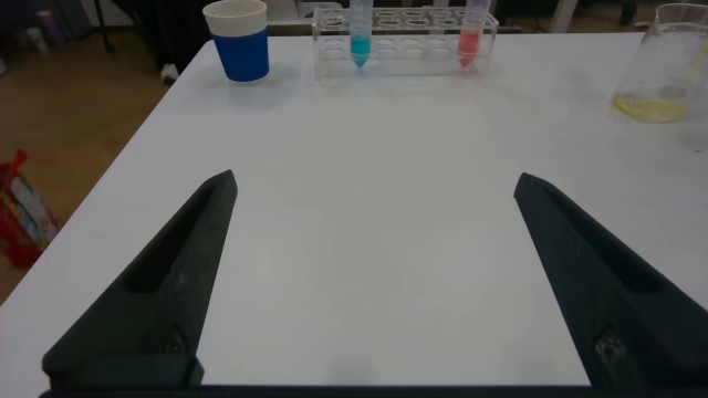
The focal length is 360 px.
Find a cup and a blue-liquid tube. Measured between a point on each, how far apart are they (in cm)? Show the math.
Cup: pixel (229, 31), depth: about 42.2 cm
Blue-liquid tube: pixel (357, 27), depth: about 45.2 cm
Gap across the image: about 15.5 cm
Depth gap = 45.2 - 42.2 = 3.0 cm
Straight-line distance = sqrt(gap across the image^2 + depth gap^2) = sqrt(15.5^2 + 3.0^2) = 15.8 cm
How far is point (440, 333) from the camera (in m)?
0.233
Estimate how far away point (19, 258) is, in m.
1.071
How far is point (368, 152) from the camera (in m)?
0.374
